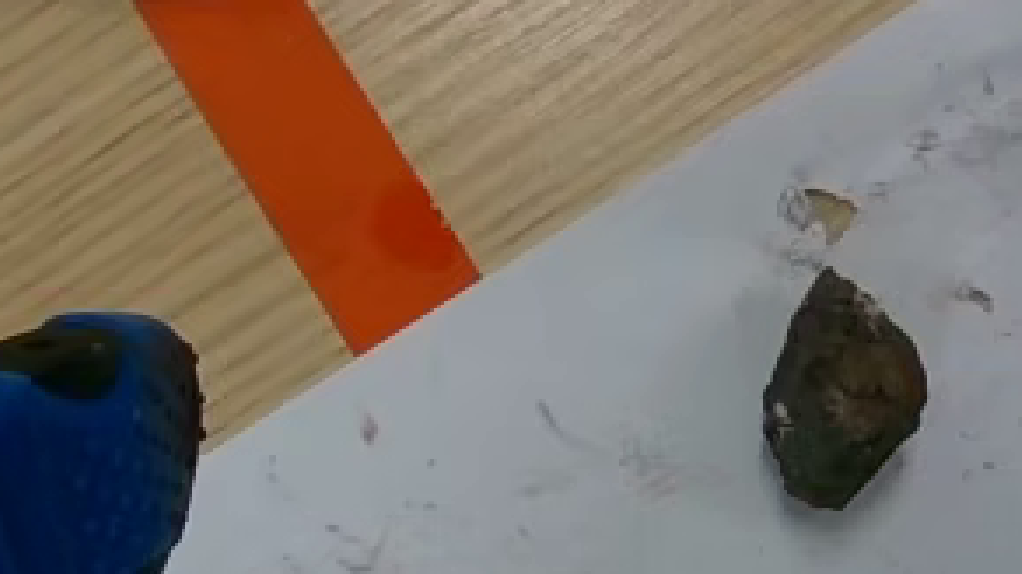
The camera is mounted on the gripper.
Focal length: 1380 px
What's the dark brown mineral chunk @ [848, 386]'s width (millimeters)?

22 mm

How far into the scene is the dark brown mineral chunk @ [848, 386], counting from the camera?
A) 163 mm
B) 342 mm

A)

